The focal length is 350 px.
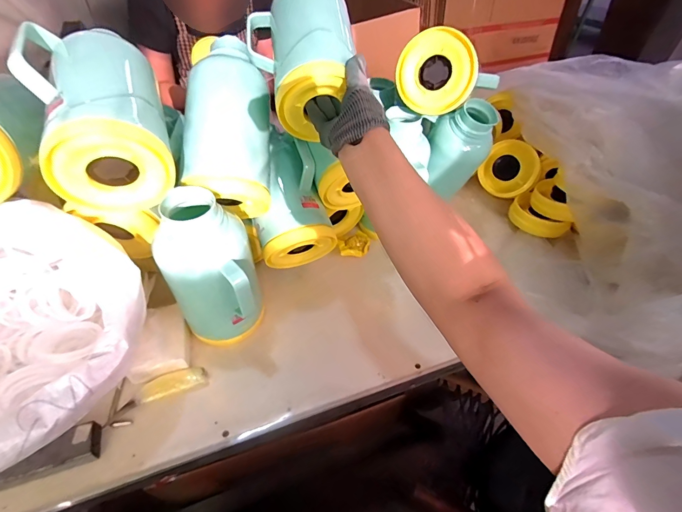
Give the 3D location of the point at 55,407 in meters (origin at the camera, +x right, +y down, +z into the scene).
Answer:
(-0.307, 0.162, 0.379)

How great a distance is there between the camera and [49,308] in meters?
0.453

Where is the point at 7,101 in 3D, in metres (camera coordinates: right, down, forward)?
(-0.424, -0.197, 0.448)

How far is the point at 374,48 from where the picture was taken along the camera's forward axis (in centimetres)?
125.6

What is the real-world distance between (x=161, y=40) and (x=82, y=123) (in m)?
0.942

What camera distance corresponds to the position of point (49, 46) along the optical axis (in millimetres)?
453

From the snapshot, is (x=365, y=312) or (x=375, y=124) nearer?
(x=375, y=124)

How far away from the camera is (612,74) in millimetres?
687

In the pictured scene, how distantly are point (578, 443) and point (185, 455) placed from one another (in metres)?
0.494

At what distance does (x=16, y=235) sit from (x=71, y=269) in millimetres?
81

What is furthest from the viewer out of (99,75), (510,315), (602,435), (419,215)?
(99,75)

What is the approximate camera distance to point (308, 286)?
2.318 ft

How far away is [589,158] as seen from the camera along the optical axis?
667mm

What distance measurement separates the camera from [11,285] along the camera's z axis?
451 millimetres

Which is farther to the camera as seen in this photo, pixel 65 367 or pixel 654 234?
pixel 654 234

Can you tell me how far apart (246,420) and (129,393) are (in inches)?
7.43

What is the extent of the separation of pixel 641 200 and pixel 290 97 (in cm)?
59.2

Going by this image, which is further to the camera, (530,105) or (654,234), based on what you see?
(530,105)

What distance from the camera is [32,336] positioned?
17.76 inches

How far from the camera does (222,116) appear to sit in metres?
0.501

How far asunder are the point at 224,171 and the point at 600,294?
28.19 inches

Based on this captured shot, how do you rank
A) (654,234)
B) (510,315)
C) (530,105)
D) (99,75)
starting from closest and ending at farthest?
(510,315) → (99,75) → (654,234) → (530,105)

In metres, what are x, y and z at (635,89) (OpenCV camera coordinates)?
(0.546, -0.308, 0.652)
